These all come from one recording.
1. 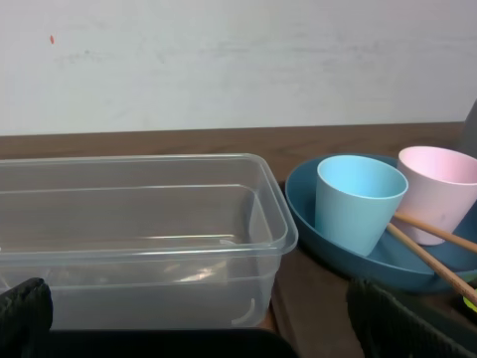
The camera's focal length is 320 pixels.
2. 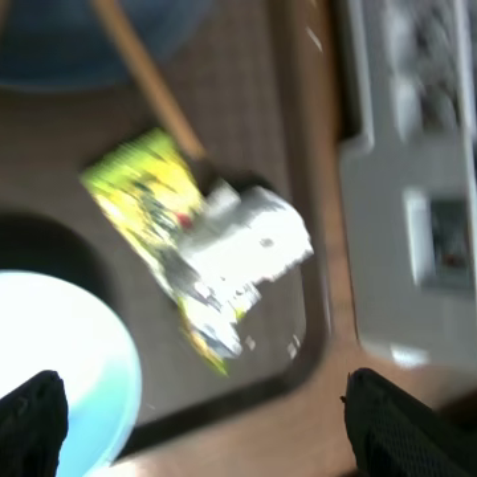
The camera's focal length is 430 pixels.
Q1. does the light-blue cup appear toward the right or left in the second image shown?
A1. left

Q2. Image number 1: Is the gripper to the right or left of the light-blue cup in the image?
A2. left

